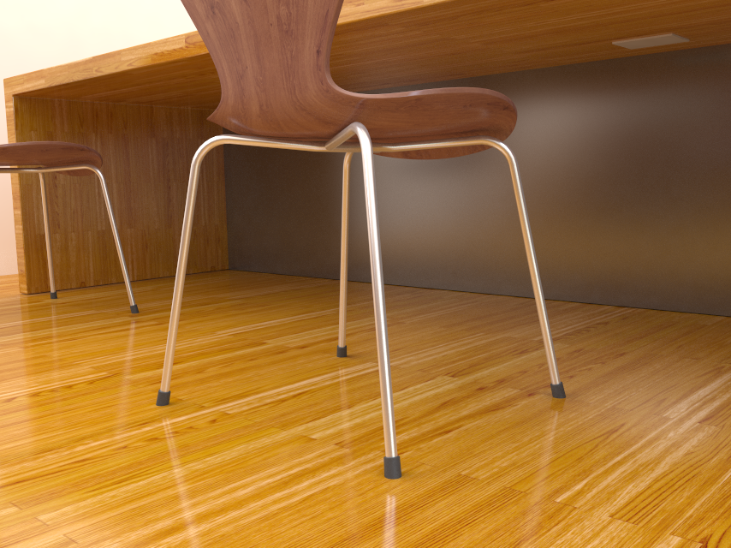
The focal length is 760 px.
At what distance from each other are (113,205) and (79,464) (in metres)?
1.64

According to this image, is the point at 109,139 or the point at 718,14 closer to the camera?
the point at 718,14

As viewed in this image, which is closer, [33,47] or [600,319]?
[600,319]

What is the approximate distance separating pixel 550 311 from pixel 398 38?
27.7 inches

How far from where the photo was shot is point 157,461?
32.4 inches

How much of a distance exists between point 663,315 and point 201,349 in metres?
0.97

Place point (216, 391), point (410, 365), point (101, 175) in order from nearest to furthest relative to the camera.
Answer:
1. point (216, 391)
2. point (410, 365)
3. point (101, 175)

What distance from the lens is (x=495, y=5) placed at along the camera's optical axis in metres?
1.15

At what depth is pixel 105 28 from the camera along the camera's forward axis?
2.90m

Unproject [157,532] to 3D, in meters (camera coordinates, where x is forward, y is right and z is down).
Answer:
(0.66, -0.18, 0.22)

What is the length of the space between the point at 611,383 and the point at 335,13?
66cm

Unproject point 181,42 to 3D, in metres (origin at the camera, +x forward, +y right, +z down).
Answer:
(1.56, -0.38, -0.48)

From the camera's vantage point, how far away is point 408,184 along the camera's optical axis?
2.12 metres

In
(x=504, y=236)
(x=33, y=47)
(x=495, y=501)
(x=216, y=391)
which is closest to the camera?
(x=495, y=501)

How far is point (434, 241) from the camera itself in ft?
6.83

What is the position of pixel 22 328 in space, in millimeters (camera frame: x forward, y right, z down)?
(1635, -743, 118)

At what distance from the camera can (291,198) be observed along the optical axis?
244cm

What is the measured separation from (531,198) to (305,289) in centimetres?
68

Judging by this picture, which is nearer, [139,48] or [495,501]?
[495,501]

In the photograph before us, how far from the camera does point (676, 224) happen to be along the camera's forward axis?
5.41ft

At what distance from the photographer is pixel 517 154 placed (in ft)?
6.19

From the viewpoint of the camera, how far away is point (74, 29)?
9.21ft

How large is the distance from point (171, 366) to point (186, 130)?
164 centimetres
